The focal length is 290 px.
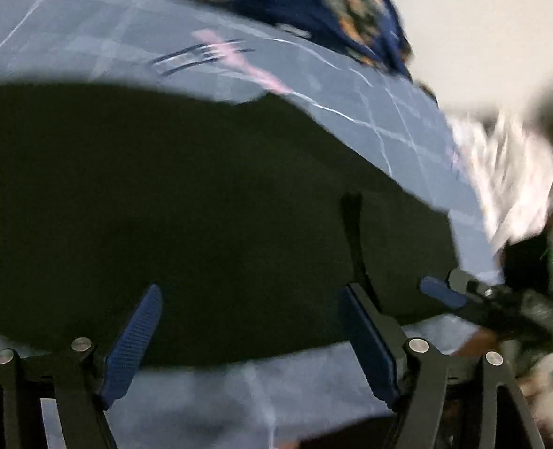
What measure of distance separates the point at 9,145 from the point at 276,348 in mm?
237

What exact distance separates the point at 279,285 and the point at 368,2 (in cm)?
49.3

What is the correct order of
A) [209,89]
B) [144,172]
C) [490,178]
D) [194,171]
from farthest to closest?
[490,178] > [209,89] > [194,171] > [144,172]

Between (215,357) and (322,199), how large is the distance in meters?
0.158

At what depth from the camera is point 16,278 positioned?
11.1 centimetres

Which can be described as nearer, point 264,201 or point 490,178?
point 264,201

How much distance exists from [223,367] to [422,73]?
0.957 metres

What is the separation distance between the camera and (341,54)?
448 mm

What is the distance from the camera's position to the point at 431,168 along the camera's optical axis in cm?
48.0

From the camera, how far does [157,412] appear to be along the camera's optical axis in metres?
0.139

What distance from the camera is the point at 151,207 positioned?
164mm

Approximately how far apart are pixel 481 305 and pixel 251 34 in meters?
0.410

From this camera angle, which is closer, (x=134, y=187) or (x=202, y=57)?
(x=134, y=187)

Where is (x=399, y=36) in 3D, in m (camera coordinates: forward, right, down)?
(0.558, 0.320, -0.456)

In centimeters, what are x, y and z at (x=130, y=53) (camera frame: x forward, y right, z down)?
(22.1, -14.1, -16.8)

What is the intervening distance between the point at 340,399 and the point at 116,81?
0.330m

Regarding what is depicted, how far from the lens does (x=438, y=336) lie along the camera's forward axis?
0.317 meters

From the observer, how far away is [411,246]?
32.9cm

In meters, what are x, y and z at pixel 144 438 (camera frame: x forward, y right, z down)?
(0.127, -0.076, 0.134)

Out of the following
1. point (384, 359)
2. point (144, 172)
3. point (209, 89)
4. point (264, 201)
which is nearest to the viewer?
point (384, 359)

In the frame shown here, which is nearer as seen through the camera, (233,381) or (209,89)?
(233,381)

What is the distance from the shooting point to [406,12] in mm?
529

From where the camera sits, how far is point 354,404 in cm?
19.9
